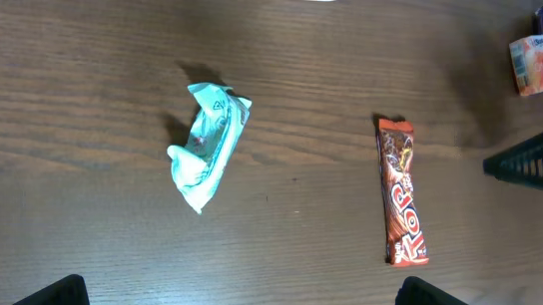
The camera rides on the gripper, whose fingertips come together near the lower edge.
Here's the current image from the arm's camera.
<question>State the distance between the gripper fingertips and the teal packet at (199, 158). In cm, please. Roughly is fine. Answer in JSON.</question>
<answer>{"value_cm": 20}</answer>
